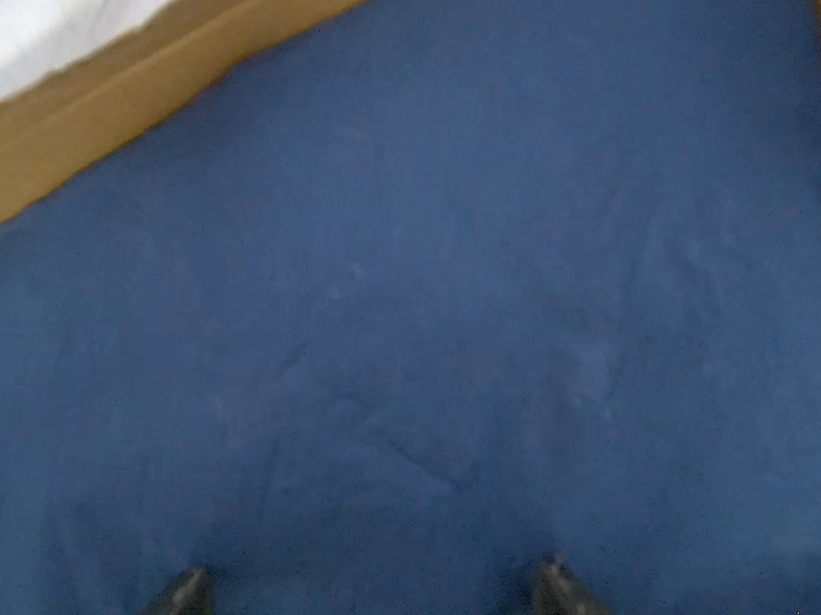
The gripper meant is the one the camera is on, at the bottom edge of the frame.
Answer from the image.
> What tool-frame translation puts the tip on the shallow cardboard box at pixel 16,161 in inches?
3in left, 3in up, 1in forward
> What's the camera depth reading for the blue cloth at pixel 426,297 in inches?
3in
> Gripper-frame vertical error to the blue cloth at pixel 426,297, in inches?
2in up
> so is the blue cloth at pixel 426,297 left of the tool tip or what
No
